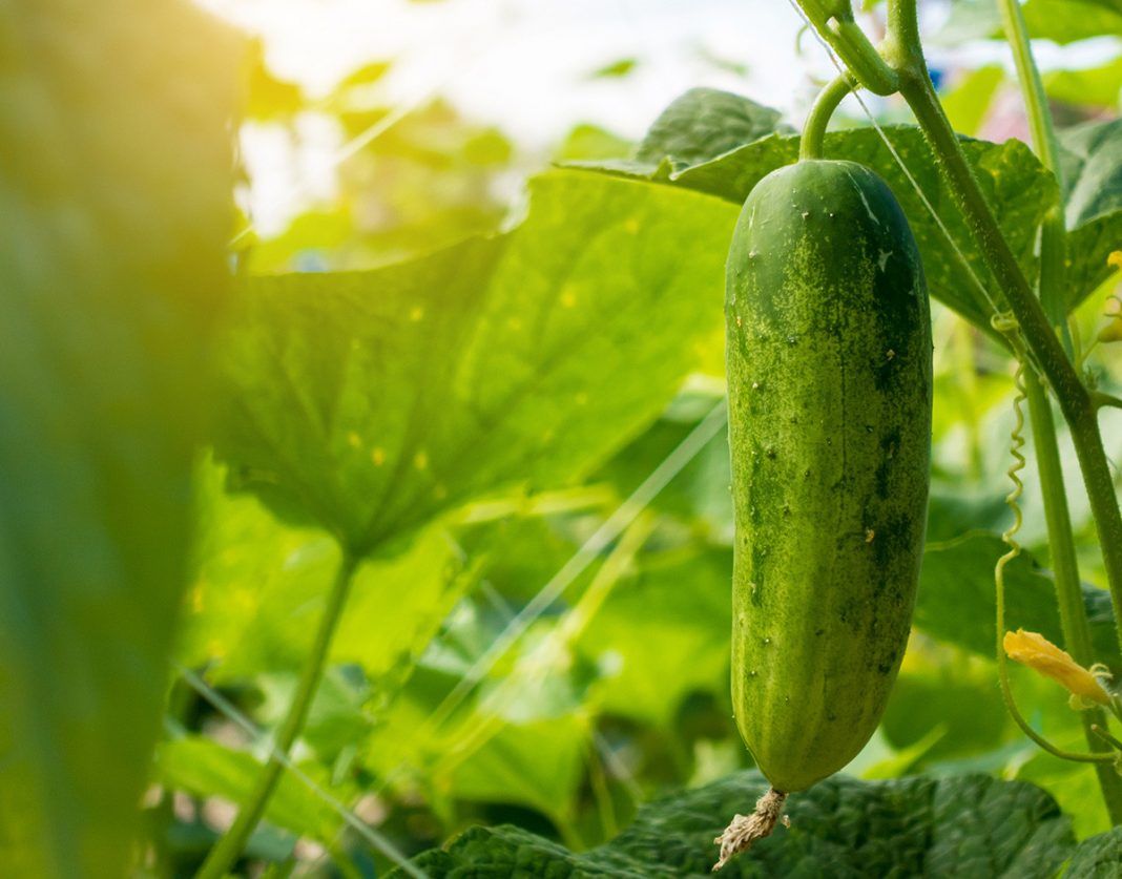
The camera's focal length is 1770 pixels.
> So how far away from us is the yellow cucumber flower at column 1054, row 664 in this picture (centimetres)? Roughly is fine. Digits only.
43
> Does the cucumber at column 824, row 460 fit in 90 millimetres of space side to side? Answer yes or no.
yes
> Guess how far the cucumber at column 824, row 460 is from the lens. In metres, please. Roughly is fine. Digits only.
0.39
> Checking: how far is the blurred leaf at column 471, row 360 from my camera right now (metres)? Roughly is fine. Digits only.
0.59
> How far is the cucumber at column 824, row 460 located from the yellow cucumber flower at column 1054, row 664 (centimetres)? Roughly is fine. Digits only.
9
